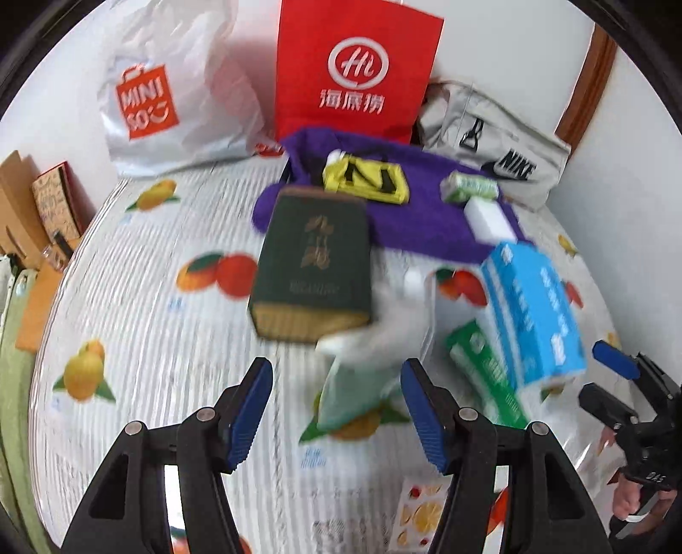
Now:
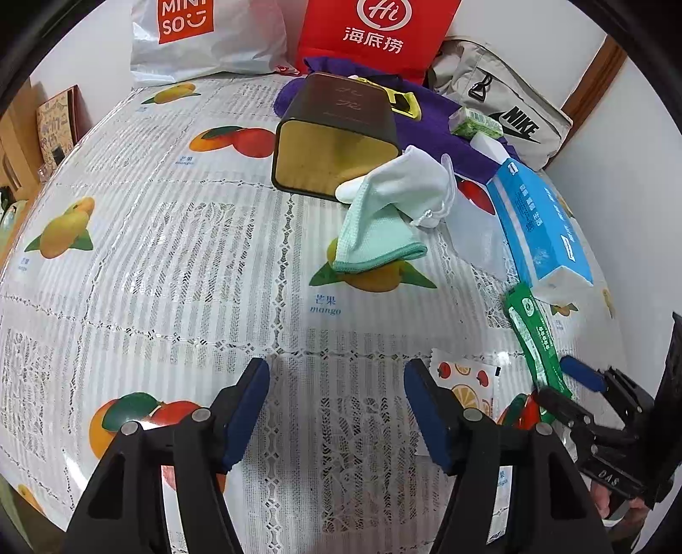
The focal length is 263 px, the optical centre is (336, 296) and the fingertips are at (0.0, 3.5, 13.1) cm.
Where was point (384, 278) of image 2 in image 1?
[364, 423]
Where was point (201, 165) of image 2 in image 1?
[191, 311]
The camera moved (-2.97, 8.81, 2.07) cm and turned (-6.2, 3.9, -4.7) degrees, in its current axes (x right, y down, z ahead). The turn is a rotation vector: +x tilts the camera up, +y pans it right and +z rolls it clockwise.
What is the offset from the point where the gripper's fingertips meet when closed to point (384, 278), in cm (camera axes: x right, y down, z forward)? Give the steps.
Same point in image 1: (364, 423)
Lens distortion: too large to triangulate
Depth ≈ 16.7 cm
Right of the camera = (x - centre x) · depth / focal length = (384 - 336) · 16.7 / 263 = 3.0 cm
Down from the camera = (y - centre y) · depth / focal length = (278 - 296) · 16.7 / 263 = -1.1 cm
Offset = (right, down, depth) - fingertips = (3.0, -1.1, 16.7) - (0.0, 3.5, 13.1) = (3.0, -4.6, 3.6) cm
Between the fingers? no
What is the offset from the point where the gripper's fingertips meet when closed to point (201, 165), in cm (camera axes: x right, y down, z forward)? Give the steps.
Same point in image 1: (191, 311)
Lens distortion: too large to triangulate
Depth ≈ 17.4 cm
Right of the camera ≈ -11.0 cm
Down from the camera ≈ -10.6 cm
Offset = (right, down, depth) - fingertips = (-11.0, -10.6, 17.4) - (0.0, 3.5, 13.1) = (-11.0, -14.1, 4.3) cm
Between the fingers? no
